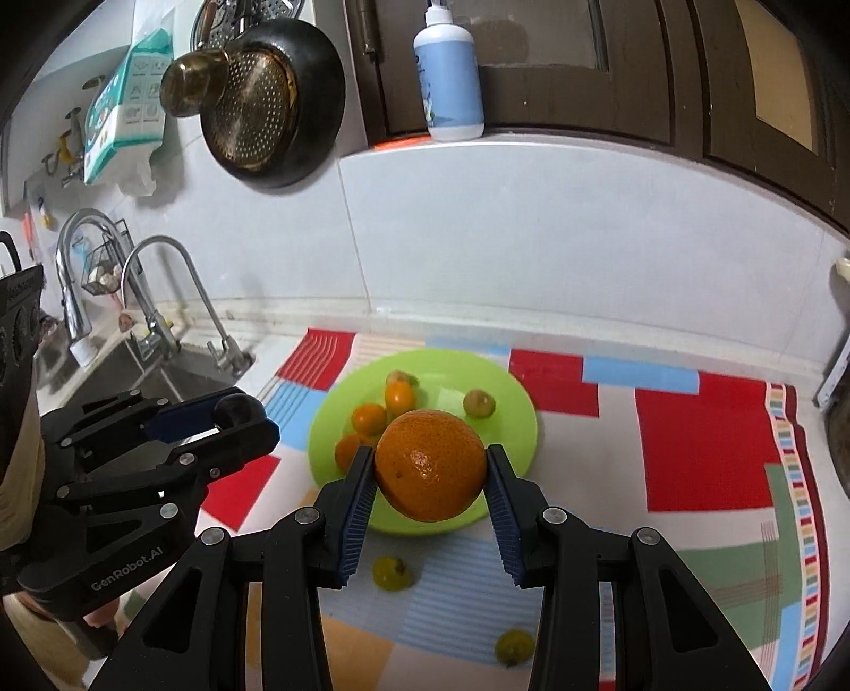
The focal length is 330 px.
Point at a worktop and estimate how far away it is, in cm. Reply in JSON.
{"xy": [611, 330], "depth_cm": 32.7}
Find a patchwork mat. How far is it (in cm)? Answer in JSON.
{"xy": [702, 441], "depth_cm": 24.7}
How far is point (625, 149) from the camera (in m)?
0.22
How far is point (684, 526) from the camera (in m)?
0.19
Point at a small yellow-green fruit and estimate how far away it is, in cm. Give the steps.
Location: (479, 403)
Opposite edges: (462, 404), (495, 404)
Apparent size = 495 - 462 = 33 px
Actual size: about 3.2 cm
Depth = focal length * actual size / apparent size = 330 * 3.2 / 33 = 32.0 cm
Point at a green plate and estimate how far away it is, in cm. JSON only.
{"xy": [510, 404], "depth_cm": 30.9}
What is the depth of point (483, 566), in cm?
21.1
